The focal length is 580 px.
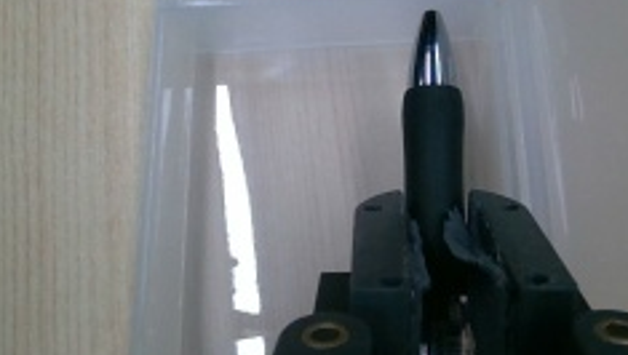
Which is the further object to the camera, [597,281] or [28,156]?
[28,156]

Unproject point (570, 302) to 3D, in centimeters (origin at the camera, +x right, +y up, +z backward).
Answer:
(3.2, -1.5, -6.8)

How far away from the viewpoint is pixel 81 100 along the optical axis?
14.5 cm

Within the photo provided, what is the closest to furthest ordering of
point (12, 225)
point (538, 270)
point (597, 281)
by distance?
point (538, 270) → point (597, 281) → point (12, 225)

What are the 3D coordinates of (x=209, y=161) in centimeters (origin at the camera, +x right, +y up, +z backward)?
(-2.3, 0.4, -13.6)

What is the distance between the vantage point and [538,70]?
5.17 inches

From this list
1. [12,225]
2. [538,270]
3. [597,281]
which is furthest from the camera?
[12,225]

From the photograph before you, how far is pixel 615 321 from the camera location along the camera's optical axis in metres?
0.065

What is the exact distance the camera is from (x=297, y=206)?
0.428 ft

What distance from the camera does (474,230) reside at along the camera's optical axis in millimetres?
89

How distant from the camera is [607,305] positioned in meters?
0.115

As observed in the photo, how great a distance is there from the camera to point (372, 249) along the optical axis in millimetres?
81

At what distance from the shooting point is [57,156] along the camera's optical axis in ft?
0.466

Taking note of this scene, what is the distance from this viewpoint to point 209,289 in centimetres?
12.8

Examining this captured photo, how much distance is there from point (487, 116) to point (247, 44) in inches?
2.35

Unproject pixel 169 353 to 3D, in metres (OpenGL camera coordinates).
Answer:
(-0.030, -0.037, -0.125)

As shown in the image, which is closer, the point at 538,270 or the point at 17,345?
the point at 538,270

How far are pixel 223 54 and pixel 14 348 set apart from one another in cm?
7.9

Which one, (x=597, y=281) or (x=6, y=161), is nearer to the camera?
(x=597, y=281)

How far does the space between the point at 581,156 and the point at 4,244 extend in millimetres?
130

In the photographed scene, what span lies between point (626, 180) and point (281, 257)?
78 millimetres

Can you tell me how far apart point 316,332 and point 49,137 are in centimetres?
10.0
